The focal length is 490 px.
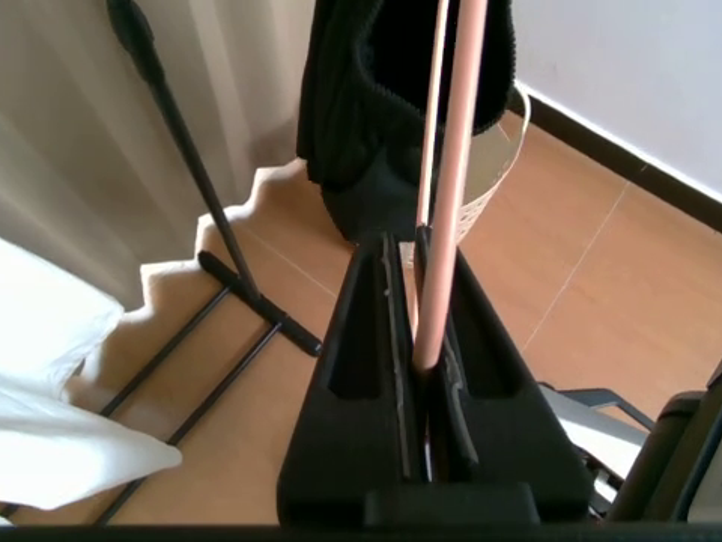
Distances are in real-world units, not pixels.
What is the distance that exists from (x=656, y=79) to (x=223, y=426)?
131.7 cm

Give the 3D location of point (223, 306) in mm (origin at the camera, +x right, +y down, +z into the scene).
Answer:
(-342, 88, 1239)

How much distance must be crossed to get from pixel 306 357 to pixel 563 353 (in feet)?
2.07

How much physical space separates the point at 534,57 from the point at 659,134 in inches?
15.34

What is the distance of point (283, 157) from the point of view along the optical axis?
136.2 centimetres

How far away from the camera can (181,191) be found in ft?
3.75

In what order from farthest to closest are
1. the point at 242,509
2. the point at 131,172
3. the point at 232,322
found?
the point at 232,322, the point at 242,509, the point at 131,172

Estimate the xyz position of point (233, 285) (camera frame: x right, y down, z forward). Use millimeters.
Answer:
(-315, 35, 1236)

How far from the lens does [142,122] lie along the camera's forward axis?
0.92 m

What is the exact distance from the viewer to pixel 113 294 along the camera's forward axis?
3.524 feet

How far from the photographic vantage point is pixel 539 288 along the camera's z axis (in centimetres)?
128.1

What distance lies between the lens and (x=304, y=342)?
1.18m

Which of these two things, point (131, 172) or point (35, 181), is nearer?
point (35, 181)

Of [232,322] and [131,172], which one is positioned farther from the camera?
[232,322]

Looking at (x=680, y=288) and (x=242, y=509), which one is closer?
(x=242, y=509)

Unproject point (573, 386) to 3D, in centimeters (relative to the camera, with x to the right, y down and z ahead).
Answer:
(51.3, 27.7, 117.4)

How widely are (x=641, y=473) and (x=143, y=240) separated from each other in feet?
3.49

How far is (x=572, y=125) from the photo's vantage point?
1427 millimetres

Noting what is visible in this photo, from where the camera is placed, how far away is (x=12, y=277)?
24.52 inches

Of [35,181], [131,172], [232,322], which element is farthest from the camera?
[232,322]

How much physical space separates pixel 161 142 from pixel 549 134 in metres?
1.11

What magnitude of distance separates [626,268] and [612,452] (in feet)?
2.05

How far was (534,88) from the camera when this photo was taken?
4.673 feet
